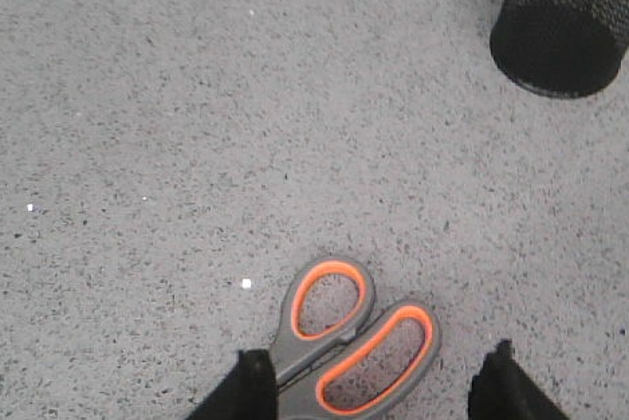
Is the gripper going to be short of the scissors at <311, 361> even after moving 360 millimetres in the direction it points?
No
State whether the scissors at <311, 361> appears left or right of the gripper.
Left
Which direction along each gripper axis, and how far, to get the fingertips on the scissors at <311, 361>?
Left by 28 millimetres / down by 96 millimetres / forward by 158 millimetres
